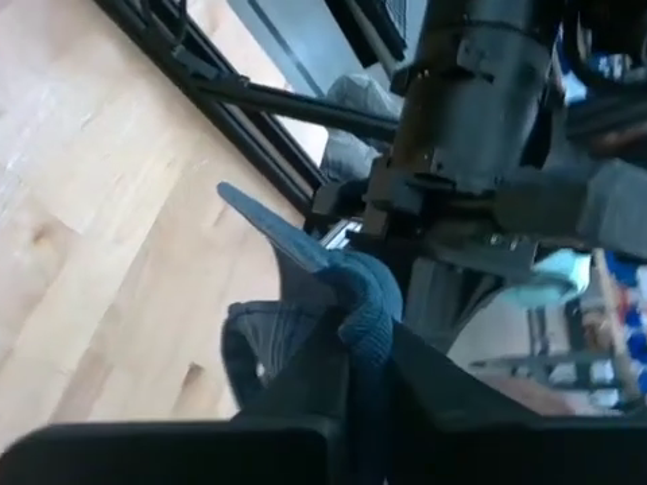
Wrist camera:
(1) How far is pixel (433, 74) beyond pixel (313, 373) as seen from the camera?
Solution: 106 mm
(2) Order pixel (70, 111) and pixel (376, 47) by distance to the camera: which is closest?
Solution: pixel (70, 111)
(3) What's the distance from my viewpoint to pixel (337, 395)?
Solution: 64 mm
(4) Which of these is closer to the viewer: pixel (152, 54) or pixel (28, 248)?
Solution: pixel (28, 248)
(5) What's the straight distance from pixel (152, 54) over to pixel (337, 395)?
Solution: 469 mm
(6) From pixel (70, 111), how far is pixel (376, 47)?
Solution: 629 mm
